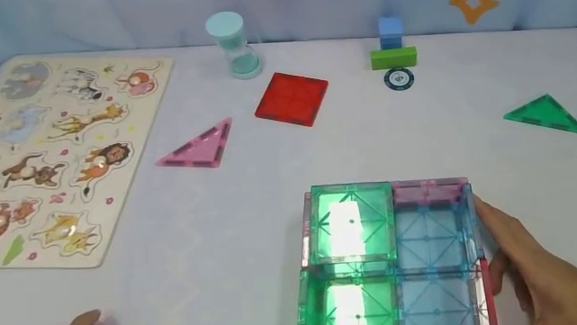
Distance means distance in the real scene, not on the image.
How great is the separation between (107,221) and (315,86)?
11.20 inches

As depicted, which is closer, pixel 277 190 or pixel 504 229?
pixel 504 229

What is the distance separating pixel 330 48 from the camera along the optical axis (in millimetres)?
598

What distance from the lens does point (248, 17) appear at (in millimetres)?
577

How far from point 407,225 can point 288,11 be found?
343 millimetres

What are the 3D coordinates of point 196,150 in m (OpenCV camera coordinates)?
(-0.107, -0.018, 0.555)

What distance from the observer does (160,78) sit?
619 mm

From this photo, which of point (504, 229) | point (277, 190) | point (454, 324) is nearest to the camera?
point (504, 229)

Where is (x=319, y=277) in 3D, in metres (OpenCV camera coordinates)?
(0.033, 0.124, 0.452)

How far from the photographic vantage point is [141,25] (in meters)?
0.603

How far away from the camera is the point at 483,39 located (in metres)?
0.555

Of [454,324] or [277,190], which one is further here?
[277,190]

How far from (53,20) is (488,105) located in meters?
0.576

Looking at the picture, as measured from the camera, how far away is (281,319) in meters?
0.457

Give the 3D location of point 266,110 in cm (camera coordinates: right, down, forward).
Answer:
(-2.8, -7.3, 56.2)

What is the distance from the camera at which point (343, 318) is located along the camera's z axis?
1.434ft

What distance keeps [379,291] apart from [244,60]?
1.157 feet

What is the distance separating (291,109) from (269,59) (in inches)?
4.00

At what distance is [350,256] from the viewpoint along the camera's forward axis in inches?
15.61

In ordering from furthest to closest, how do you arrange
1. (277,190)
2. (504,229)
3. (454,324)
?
(277,190), (454,324), (504,229)

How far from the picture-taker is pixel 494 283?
0.411m

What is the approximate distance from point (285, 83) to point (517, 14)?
0.336 m
